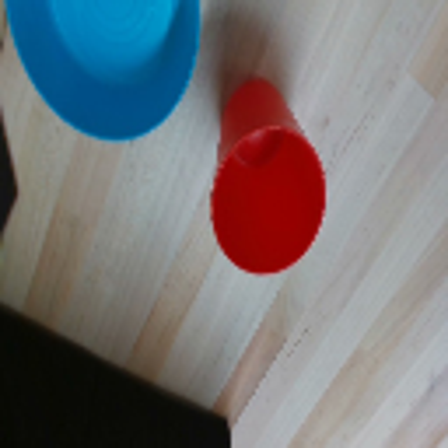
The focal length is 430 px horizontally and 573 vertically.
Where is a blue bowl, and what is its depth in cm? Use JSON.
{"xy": [110, 68], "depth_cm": 31.0}
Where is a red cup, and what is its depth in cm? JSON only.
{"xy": [267, 197], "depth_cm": 32.6}
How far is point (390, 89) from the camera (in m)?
0.33
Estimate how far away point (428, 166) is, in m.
0.36
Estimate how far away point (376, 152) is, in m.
0.35
